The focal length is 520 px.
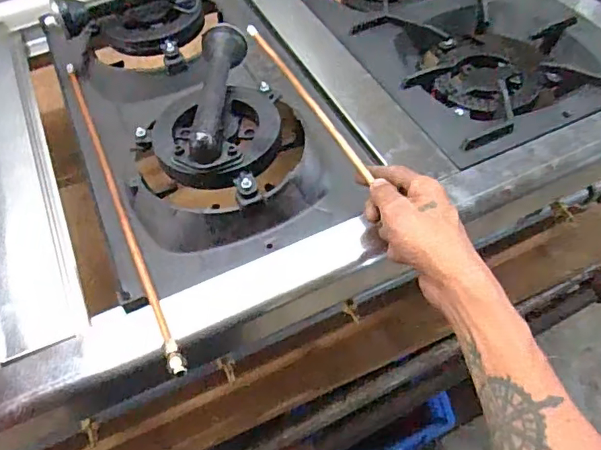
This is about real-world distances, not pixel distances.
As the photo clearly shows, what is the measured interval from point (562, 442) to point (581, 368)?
49.73 inches

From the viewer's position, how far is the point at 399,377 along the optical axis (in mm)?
729

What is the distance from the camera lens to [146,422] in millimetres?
665

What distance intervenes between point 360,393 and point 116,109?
19.44 inches

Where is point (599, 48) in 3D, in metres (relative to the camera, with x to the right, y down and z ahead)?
(0.355, -0.209, 0.621)

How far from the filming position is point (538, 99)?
636mm

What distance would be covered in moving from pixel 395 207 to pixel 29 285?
346 mm

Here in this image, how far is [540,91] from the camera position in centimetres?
63.2

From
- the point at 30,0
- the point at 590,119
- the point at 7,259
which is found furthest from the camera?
the point at 30,0

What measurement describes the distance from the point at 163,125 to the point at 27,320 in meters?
0.231

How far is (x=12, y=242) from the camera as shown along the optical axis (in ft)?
1.657

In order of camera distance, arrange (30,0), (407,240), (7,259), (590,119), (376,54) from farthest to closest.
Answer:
(30,0), (376,54), (590,119), (7,259), (407,240)

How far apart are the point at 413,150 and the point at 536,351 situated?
0.276m

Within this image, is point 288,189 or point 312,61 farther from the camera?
point 312,61

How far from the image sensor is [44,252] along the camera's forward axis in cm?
51.6

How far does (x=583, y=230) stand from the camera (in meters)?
0.809

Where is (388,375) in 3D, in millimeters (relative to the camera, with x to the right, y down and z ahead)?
(122, 210, 727)

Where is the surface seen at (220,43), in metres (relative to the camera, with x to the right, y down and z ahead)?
(-0.085, -0.193, 0.557)

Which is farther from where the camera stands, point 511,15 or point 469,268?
point 511,15

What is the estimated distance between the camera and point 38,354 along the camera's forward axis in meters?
0.447

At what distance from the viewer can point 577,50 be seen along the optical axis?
63.3 cm

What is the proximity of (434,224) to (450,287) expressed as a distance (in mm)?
47

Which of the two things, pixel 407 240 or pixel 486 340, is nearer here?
pixel 486 340
